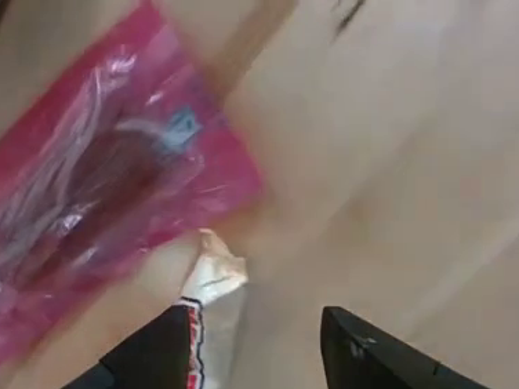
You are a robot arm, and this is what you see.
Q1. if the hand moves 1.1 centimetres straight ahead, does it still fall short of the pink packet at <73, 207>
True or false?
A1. True

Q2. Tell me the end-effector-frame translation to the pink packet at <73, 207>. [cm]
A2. The fingertips will meet the pink packet at <73, 207> after a gripper-frame move of 5.1 centimetres left, 2.4 centimetres up and 2.5 centimetres forward.

